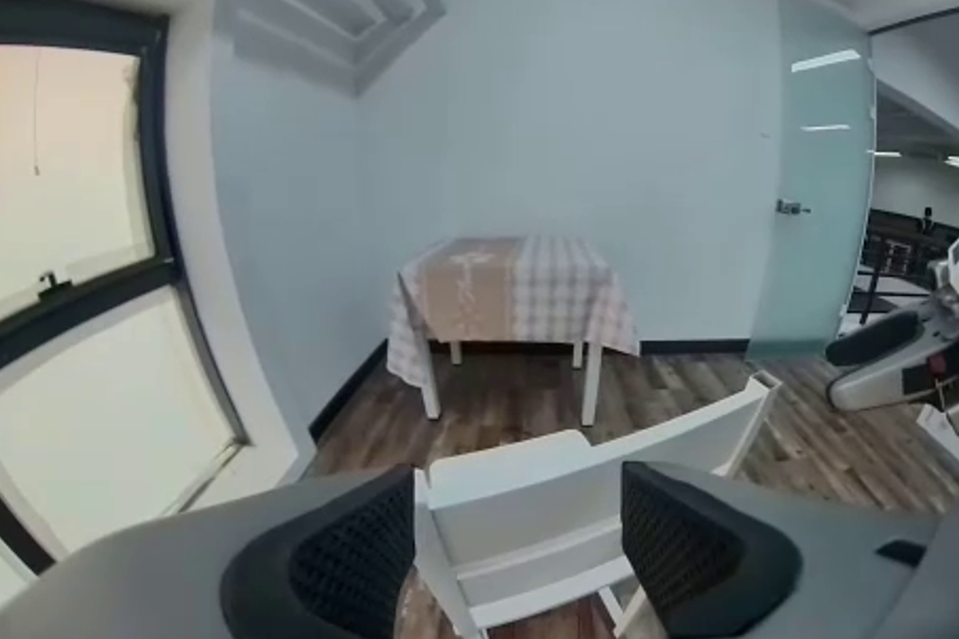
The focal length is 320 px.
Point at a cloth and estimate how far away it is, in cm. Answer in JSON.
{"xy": [532, 286], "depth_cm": 114.0}
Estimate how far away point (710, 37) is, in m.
1.31
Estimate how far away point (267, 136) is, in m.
0.91
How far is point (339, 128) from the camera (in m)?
1.37
